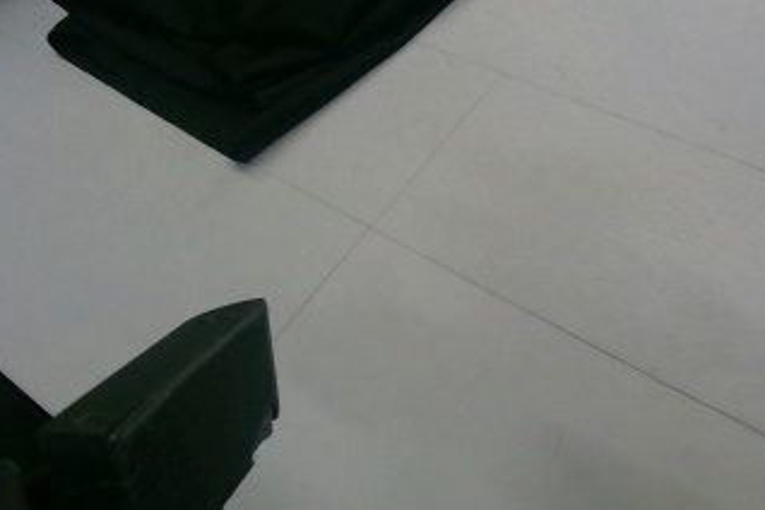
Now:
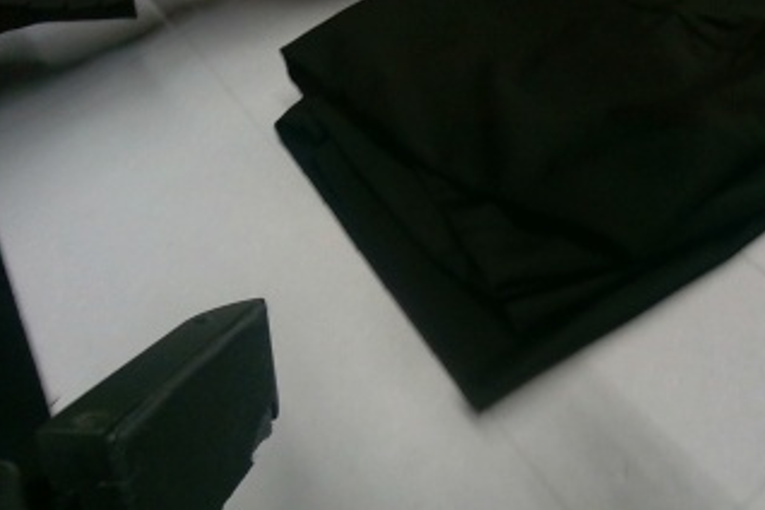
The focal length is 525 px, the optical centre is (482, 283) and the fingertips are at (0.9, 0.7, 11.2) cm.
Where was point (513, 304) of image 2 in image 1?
[258, 92]
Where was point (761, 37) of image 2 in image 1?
out of view
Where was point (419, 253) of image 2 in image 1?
[189, 91]
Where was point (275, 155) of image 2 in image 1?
[56, 64]
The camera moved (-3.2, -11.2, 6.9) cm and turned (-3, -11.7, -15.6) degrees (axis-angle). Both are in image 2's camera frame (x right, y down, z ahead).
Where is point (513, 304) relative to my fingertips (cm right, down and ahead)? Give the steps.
Match in image 1: (258, 92)
Lens distortion: small
Without the rotation = (258, 92) rotated by (3, 11.7, 15.6) degrees = (431, 34)
Parallax in y = 34 − 304 = -270 px
Pixels from centre = 34 − 283 = -249 px
Depth = (focal length × move down − pixels from centre × move ahead) ÷ parallax = (525 × (-11.2) − (-249) × 6.9) ÷ (-270) = (-5880 − (-1718.1)) ÷ (-270) = -4161.9 ÷ (-270) = 15.4 cm
Right of the camera = (x − centre x) × depth ÷ focal length = (513 − 482) × 15.4 ÷ 525 = 0.9 cm
Down from the camera = (y − centre y) × depth ÷ focal length = (304 − 283) × 15.4 ÷ 525 = 0.6 cm
Offset = (right, down, depth) − fingertips = (0.9, 0.6, 15.4) − (0.9, 0.7, 11.2) = (0.0, -0.1, 4.2) cm
Between the fingers? no
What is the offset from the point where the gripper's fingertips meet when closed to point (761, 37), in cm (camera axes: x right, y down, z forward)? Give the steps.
Match in image 1: out of view, so can't triangulate
Estimated depth ≈ 18.5 cm
Right of the camera = (x − centre x) × depth ÷ focal length = (761 − 482) × 18.5 ÷ 525 = 9.8 cm
Down from the camera = (y − centre y) × depth ÷ focal length = (37 − 283) × 18.5 ÷ 525 = -8.7 cm
Offset = (right, down, depth) − fingertips = (9.8, -8.7, 18.5) − (0.9, 0.7, 11.2) = (8.9, -9.4, 7.3) cm
Between the fingers? no
